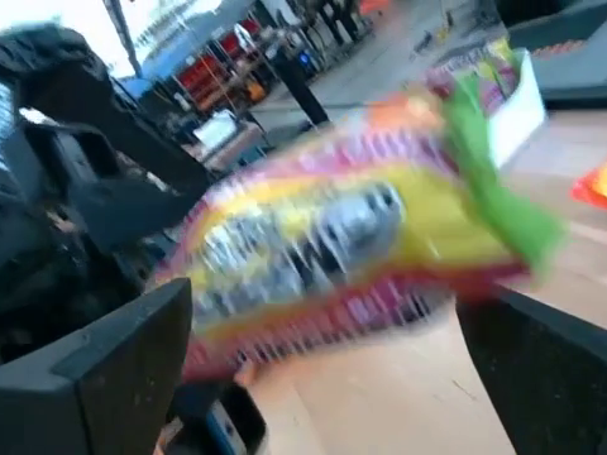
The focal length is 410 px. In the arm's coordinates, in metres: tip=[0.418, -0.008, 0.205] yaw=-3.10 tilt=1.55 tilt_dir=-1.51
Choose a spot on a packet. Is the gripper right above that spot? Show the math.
Packet: at (350, 247)
Going straight down, the gripper lands at: (325, 297)
Gap right in the picture: about 0.015 m
Gap up in the picture: about -0.008 m (as if seen from straight overhead; perspective puts the point's pixel above the landing spot)
Picture right, in the arm's axes = (cos(yaw), sin(yaw)) = (cos(-3.10), sin(-3.10)) = (-0.999, -0.042)
Picture up, in the arm's axes = (-sin(yaw), cos(yaw)) = (0.042, -0.999)
Move = gap right * picture right + gap up * picture up = 0.015 * (-0.999, -0.042) + (-0.008) * (0.042, -0.999) = (-0.015, 0.007) m
Target = tip + move = (0.418, -0.008) + (-0.015, 0.007) = (0.403, -0.001) m
Distance to move = sqrt((-0.015)^2 + 0.007^2) = 0.017 m
Lined up (within 0.02 m)? 0.017 < 0.02, so yes
